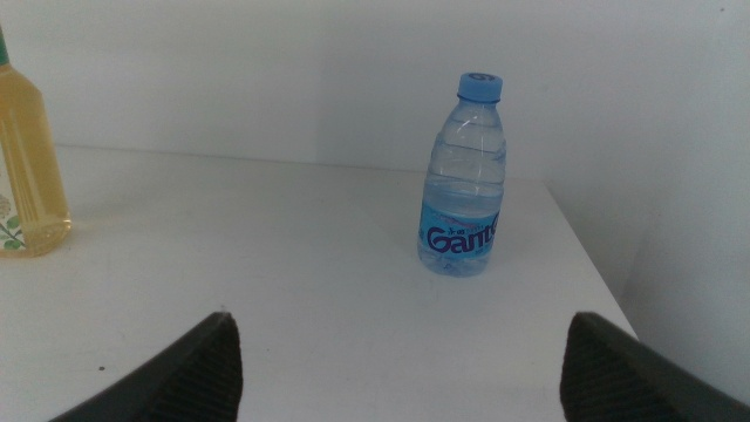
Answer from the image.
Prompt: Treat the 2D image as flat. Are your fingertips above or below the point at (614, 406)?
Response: In the 2D image, the fingertips are above the point at (614, 406).

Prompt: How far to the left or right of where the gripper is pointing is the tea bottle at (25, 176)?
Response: Around 26.8 centimeters to the left.

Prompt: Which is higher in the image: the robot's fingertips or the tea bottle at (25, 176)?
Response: The tea bottle at (25, 176) is higher in the image.

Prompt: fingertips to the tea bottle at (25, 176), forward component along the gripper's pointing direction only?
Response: That'd be 27.9 centimeters.

